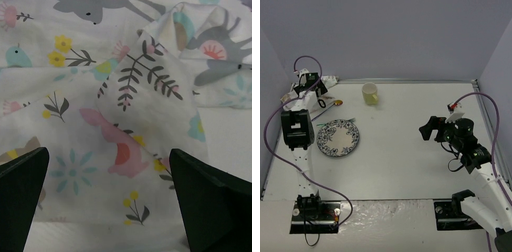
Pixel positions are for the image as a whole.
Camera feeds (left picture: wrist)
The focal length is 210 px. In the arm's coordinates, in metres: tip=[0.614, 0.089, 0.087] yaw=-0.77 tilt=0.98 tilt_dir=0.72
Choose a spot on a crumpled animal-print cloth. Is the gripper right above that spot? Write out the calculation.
Crumpled animal-print cloth: at (82, 94)
Spot straight below the gripper: (104, 151)
Offset right in the image ≈ -0.023 m
Offset up in the image ≈ 0.056 m
Image right, in the arm's axes = (cos(yaw), sin(yaw)) = (cos(-0.77), sin(-0.77)) = (0.718, -0.696)
Image up, in the arm's axes = (-sin(yaw), cos(yaw)) = (0.696, 0.718)
Move = offset right × image right + offset up × image up = -0.023 × (0.718, -0.696) + 0.056 × (0.696, 0.718) = (0.022, 0.056) m
Goal = tip + move = (0.614, 0.089) + (0.022, 0.056) = (0.636, 0.145) m
Distance to move = √(0.022² + 0.056²) = 0.060 m
Lined up (within 0.02 m)? 0.060 ≥ 0.02, so no
